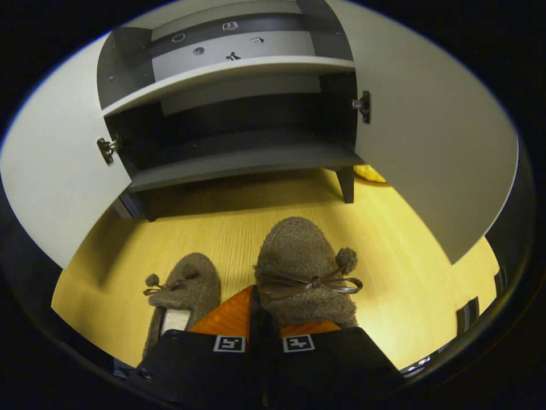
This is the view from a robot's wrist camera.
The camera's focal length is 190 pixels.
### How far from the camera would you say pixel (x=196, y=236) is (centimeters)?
32.9

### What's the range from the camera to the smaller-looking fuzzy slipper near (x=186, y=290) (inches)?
6.9

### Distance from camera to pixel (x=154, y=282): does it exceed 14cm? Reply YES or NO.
YES

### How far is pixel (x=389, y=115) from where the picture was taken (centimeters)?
17.1

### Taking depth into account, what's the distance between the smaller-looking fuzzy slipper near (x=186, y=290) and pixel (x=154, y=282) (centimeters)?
5.2

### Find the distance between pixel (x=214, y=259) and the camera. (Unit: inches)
11.1

